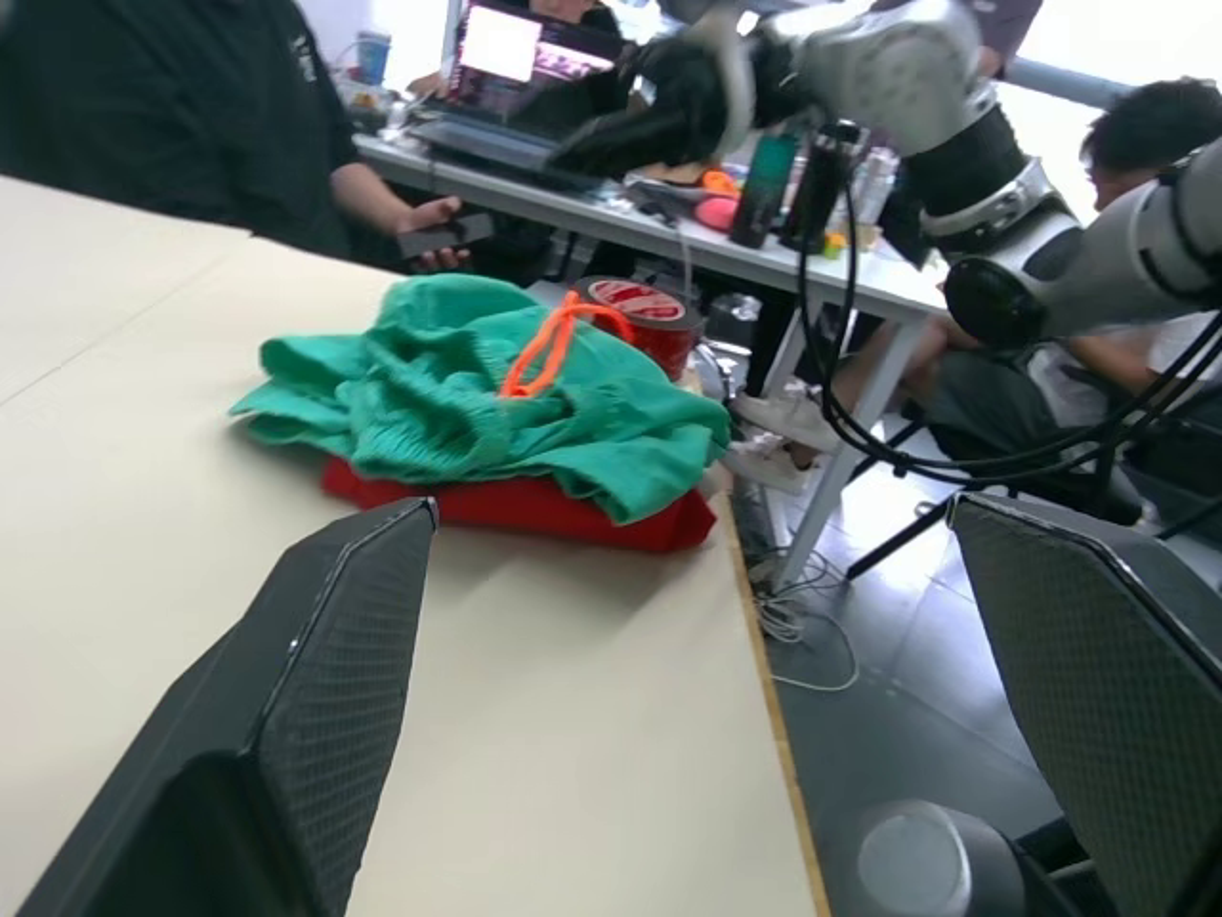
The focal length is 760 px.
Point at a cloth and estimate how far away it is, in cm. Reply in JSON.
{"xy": [396, 400], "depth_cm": 36.7}
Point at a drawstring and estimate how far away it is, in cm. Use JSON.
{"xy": [554, 339], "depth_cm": 42.5}
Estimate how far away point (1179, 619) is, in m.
0.063
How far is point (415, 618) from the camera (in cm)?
9.4
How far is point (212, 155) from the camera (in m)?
0.873
